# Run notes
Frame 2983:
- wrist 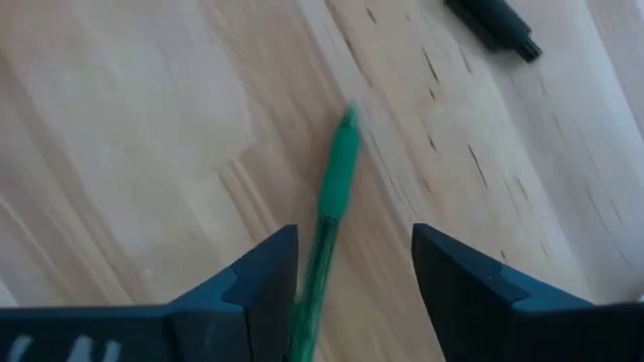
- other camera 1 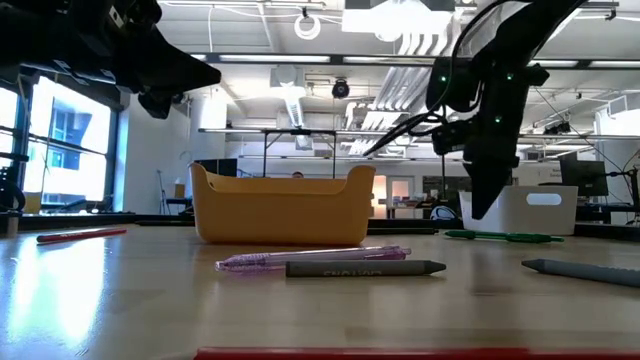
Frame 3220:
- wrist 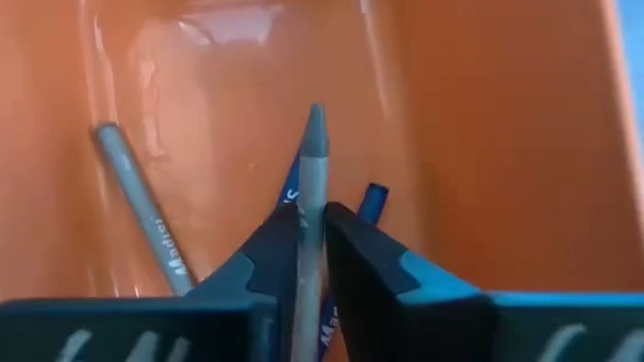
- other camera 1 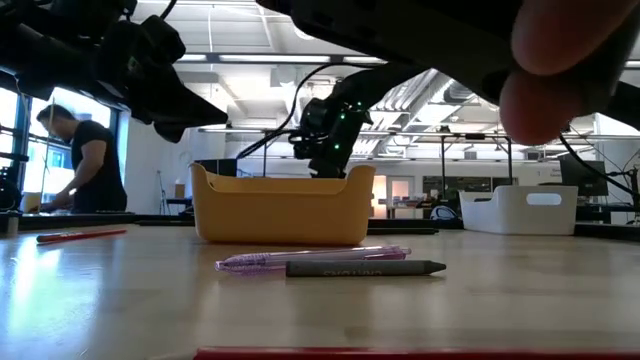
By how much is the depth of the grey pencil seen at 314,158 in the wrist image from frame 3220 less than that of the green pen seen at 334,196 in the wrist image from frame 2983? 2.4 cm.
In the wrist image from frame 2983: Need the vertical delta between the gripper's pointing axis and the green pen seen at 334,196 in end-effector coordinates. Up 0.5 cm.
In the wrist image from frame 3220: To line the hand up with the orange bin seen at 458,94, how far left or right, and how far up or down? Right 4.3 cm, up 3.3 cm.
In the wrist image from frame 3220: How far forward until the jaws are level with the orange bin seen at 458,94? Around 1.6 cm.
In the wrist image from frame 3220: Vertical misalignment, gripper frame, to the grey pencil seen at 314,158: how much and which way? Up 1.7 cm.
